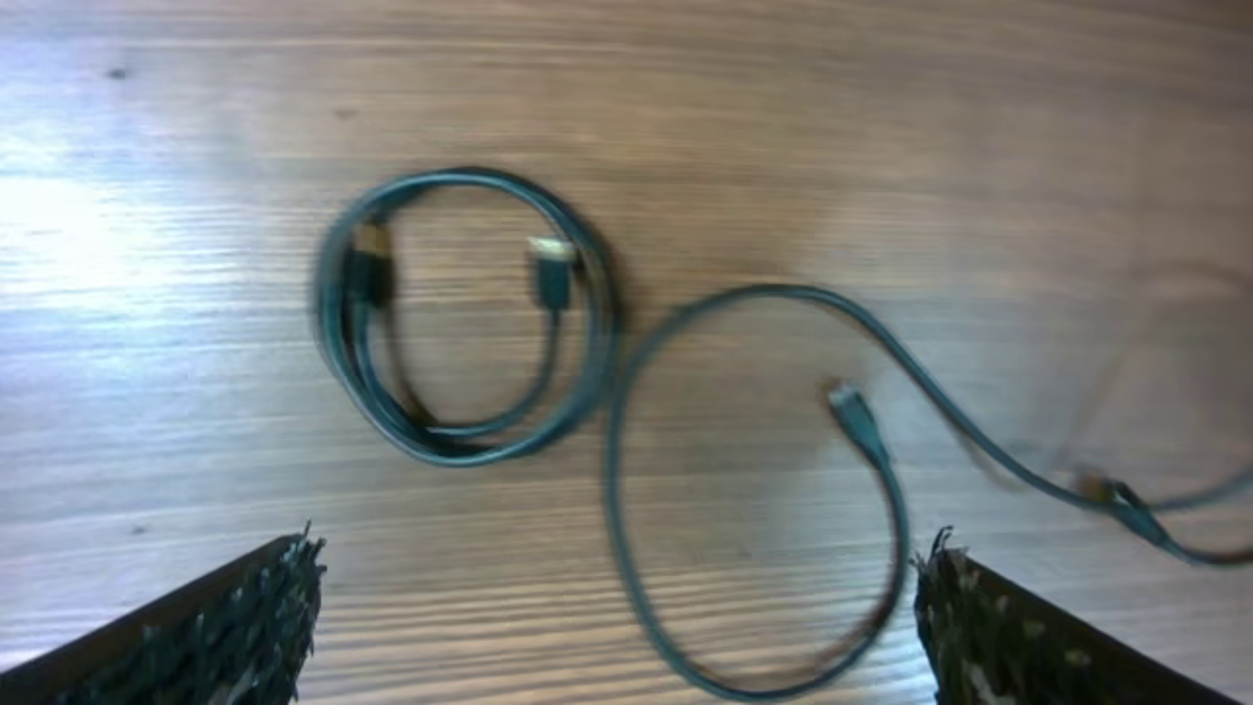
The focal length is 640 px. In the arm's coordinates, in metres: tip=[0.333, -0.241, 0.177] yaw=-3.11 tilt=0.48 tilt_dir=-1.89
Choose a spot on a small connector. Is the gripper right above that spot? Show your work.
Small connector: pixel (555, 255)
Where the gripper would land: (548, 427)
Gap right in the picture ≈ 0.001 m
Gap up in the picture ≈ 0.075 m
Picture right, in the arm's axes = (cos(yaw), sin(yaw)) = (cos(-3.11), sin(-3.11)) = (-1.000, -0.032)
Picture up, in the arm's axes = (-sin(yaw), cos(yaw)) = (0.032, -1.000)
Move = gap right * picture right + gap up * picture up = 0.001 * (-1.000, -0.032) + 0.075 * (0.032, -1.000) = (0.001, -0.075) m
New position = tip + move = (0.333, -0.241) + (0.001, -0.075) = (0.334, -0.316) m
Length of the move = sqrt(0.001^2 + (-0.075)^2) = 0.075 m
Lined up (within 0.02 m)? 0.075 >= 0.02, so no
